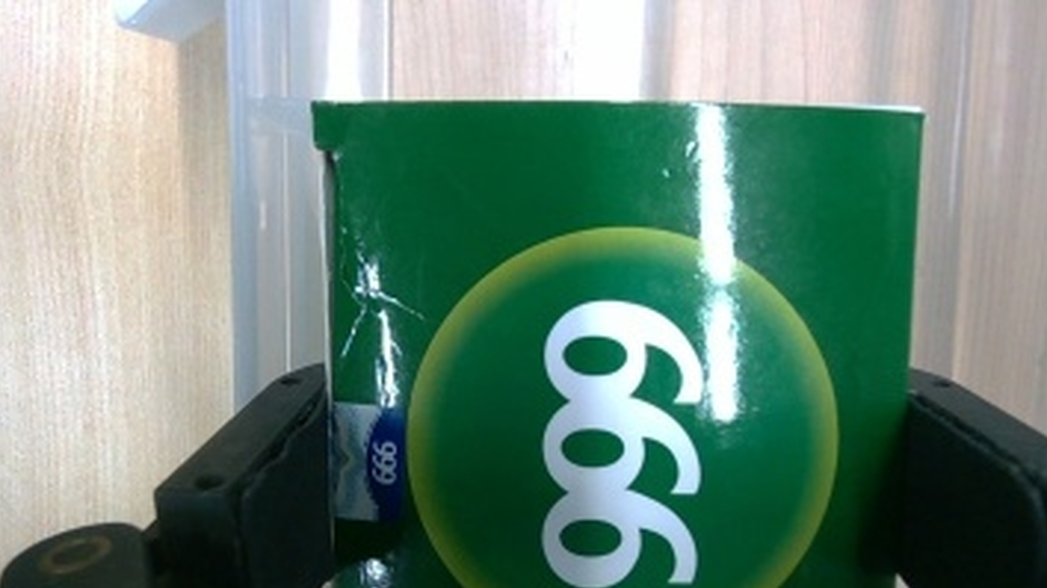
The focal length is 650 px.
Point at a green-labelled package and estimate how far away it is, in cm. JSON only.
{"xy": [622, 267], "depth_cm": 7.6}
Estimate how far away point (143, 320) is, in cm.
18.1
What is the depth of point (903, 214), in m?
0.077
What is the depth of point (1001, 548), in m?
0.067
